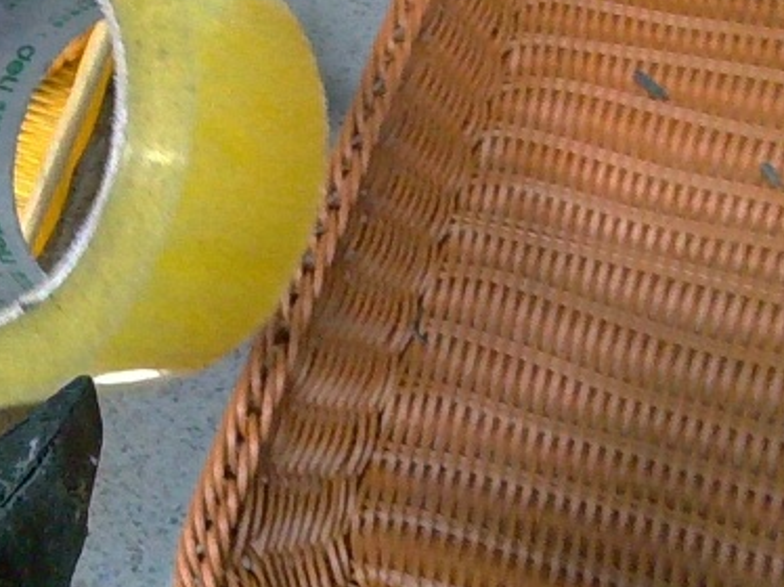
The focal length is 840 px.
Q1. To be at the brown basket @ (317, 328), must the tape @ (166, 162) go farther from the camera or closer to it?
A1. farther

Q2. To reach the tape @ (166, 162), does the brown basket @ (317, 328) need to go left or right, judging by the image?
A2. left

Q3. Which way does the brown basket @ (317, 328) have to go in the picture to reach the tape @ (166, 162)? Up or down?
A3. up

